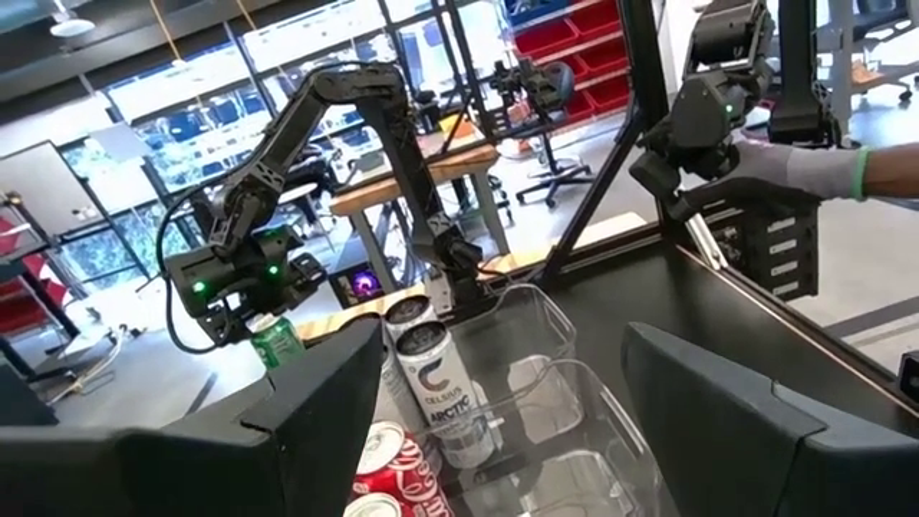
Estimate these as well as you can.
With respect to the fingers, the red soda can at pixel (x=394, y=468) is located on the left.
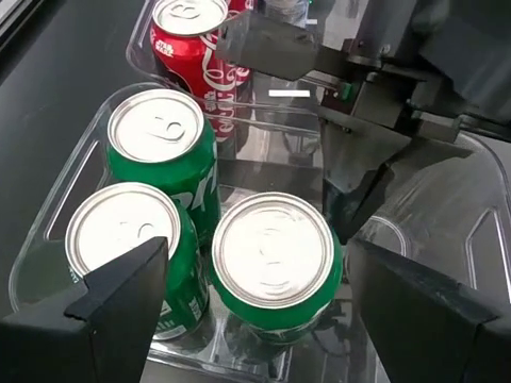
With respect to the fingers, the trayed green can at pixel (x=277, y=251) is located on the right.
